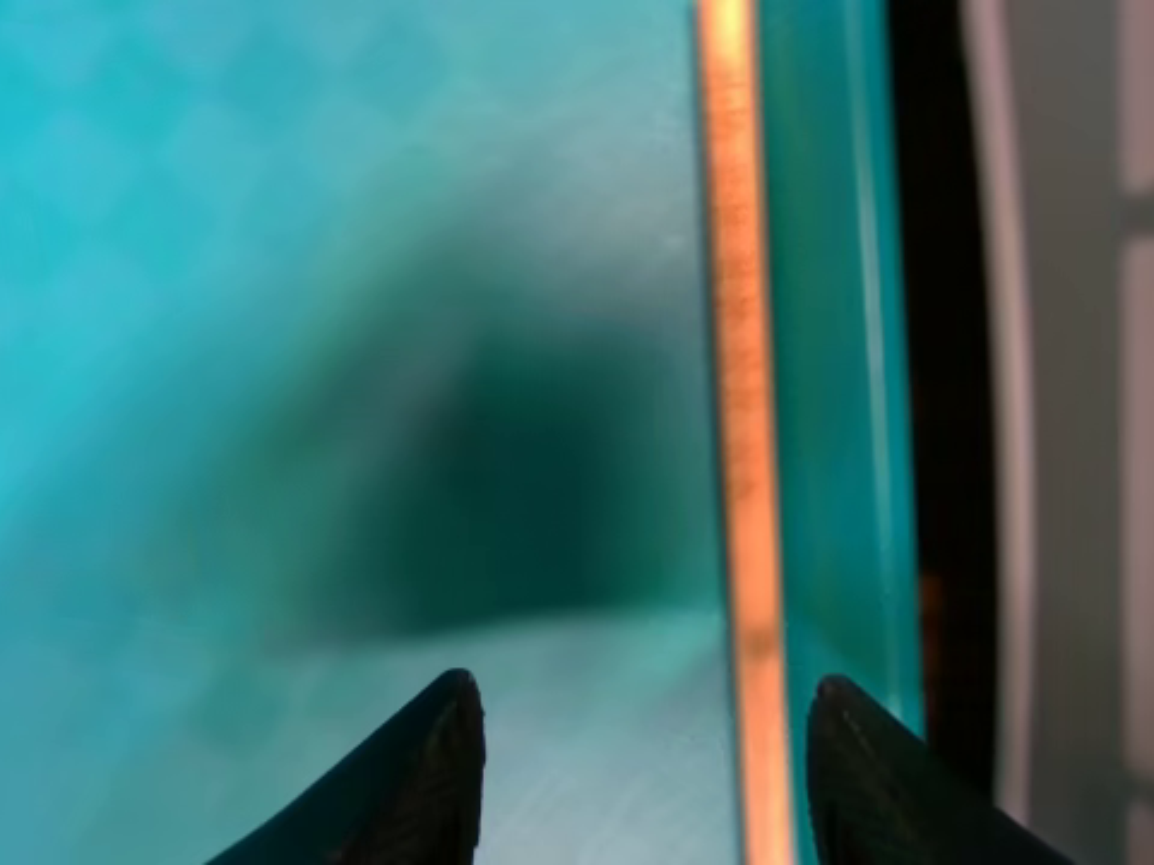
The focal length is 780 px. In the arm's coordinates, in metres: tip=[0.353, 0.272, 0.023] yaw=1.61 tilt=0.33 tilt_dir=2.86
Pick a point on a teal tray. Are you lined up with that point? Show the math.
Teal tray: pixel (241, 287)
Spot straight below the gripper: (623, 635)
Offset right in the picture ≈ -0.054 m
Offset up in the picture ≈ 0.053 m
Picture right, in the arm's axes = (cos(yaw), sin(yaw)) = (cos(1.61), sin(1.61)) = (-0.039, 0.999)
Picture up, in the arm's axes = (-sin(yaw), cos(yaw)) = (-0.999, -0.039)
Move = offset right · picture right + offset up · picture up = -0.054 · (-0.039, 0.999) + 0.053 · (-0.999, -0.039) = (-0.051, -0.056) m
Target = tip + move = (0.353, 0.272) + (-0.051, -0.056) = (0.302, 0.216) m
Length of the move = √((-0.051)² + (-0.056)²) = 0.076 m
Lined up (within 0.02 m)? 0.076 ≥ 0.02, so no
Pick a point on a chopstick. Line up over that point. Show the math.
Chopstick: pixel (736, 361)
Spot straight below the gripper: (623, 635)
Offset right in the picture ≈ 0.018 m
Offset up in the picture ≈ 0.042 m
Picture right, in the arm's axes = (cos(yaw), sin(yaw)) = (cos(1.61), sin(1.61)) = (-0.039, 0.999)
Picture up, in the arm's axes = (-sin(yaw), cos(yaw)) = (-0.999, -0.039)
Move = offset right · picture right + offset up · picture up = 0.018 · (-0.039, 0.999) + 0.042 · (-0.999, -0.039) = (-0.043, 0.016) m
Target = tip + move = (0.353, 0.272) + (-0.043, 0.016) = (0.310, 0.288) m
Length of the move = √((-0.043)² + 0.016²) = 0.046 m
Lined up before the move (within 0.02 m)? 0.046 ≥ 0.02, so no
